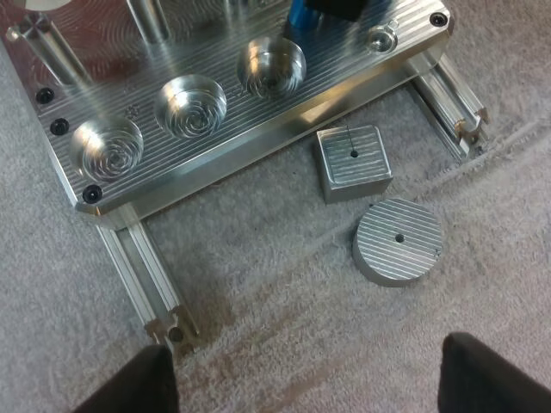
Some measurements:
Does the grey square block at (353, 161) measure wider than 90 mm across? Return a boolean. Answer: false
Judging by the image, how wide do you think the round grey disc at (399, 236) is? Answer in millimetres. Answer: approximately 50 mm
